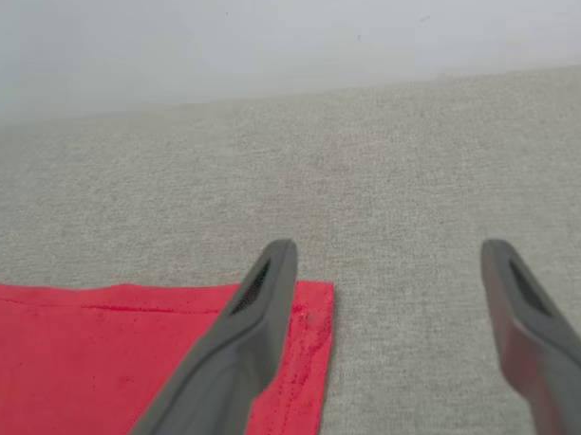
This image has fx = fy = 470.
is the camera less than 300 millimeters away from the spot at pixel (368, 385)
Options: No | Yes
Yes
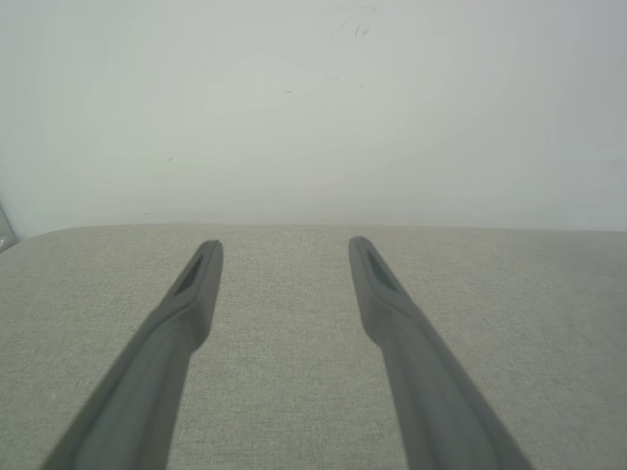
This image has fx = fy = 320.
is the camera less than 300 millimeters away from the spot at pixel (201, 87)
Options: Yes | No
No
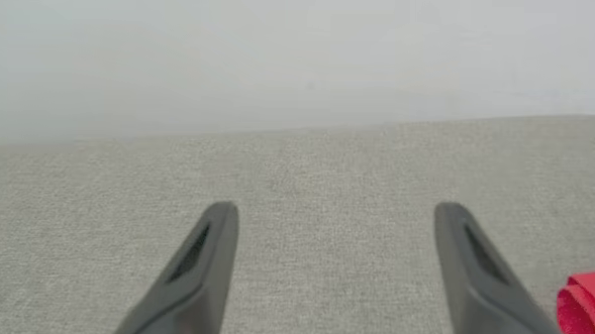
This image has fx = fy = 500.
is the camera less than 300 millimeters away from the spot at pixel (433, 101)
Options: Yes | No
No
